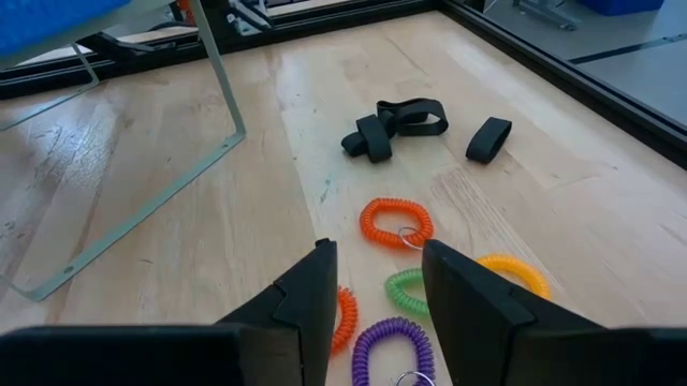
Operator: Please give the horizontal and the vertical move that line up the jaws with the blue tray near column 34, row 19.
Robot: left 17.8 cm, up 8.0 cm
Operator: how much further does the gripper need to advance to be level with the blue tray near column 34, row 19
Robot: approximately 11.0 cm
